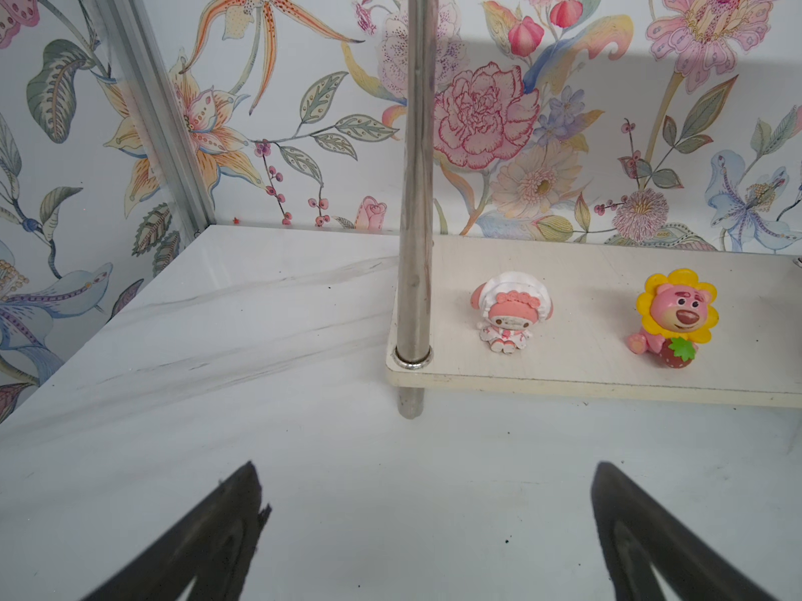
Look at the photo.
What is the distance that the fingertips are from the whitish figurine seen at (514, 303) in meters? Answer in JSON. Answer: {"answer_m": 0.159}
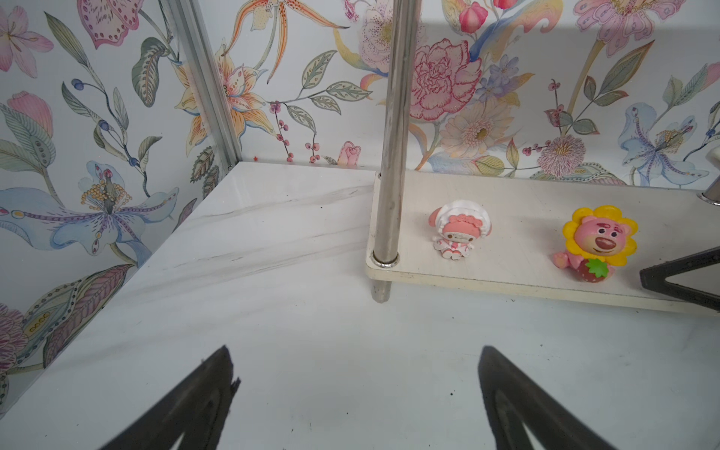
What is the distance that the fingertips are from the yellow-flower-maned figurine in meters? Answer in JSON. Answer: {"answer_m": 0.267}
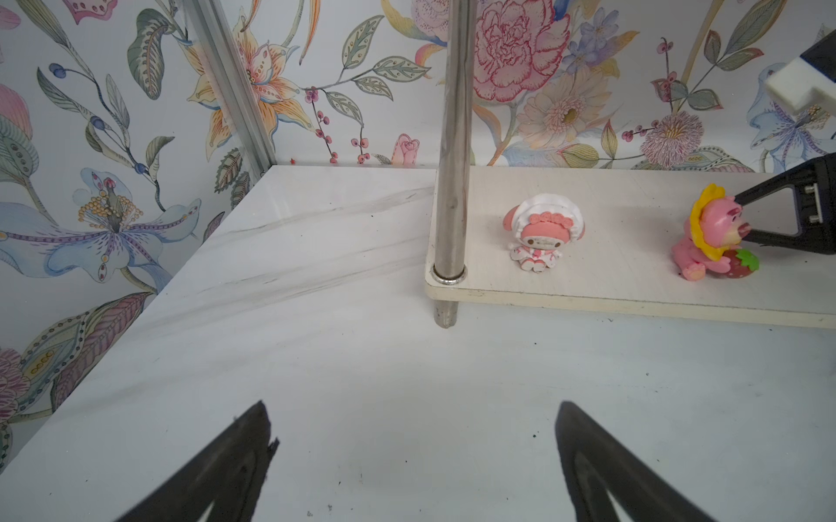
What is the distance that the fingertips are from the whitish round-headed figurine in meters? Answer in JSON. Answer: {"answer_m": 0.170}
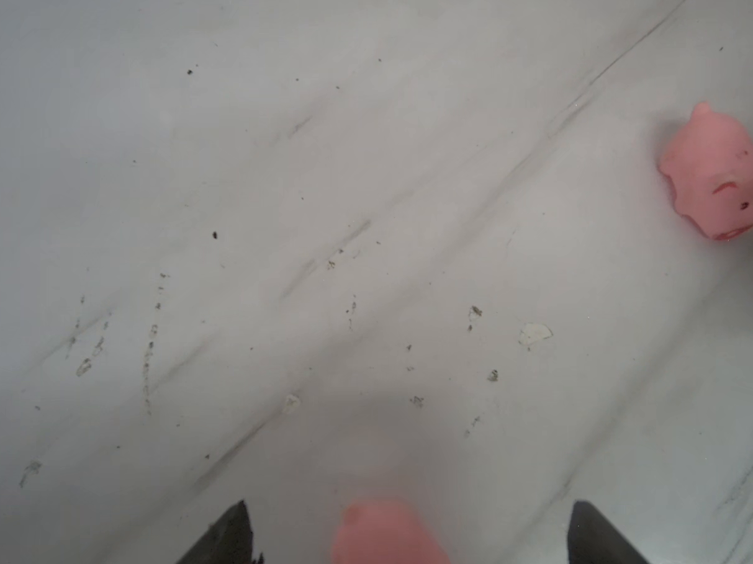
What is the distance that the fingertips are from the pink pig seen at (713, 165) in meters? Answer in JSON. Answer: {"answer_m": 0.159}
